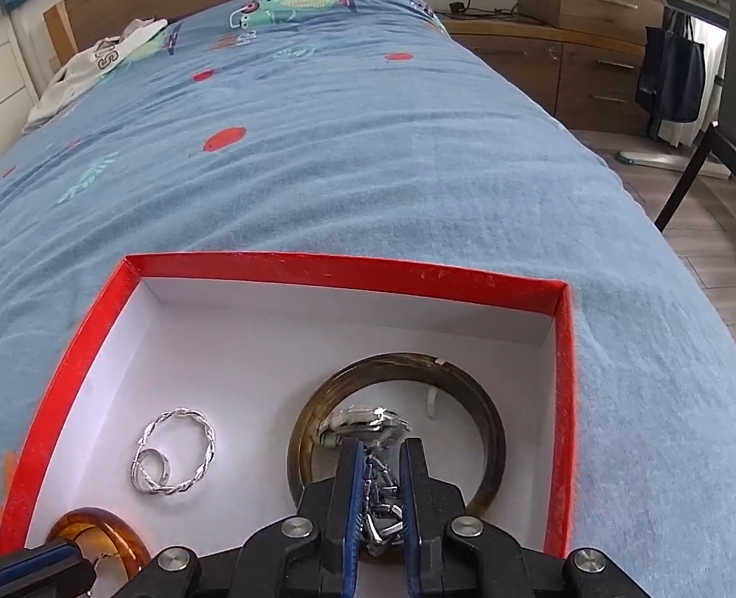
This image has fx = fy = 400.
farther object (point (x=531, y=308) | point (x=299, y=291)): Point (x=299, y=291).
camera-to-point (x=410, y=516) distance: 0.078 meters.
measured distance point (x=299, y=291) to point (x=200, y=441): 0.075 meters.
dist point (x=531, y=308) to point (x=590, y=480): 0.066 meters.
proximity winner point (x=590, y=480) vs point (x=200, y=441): Point (x=590, y=480).
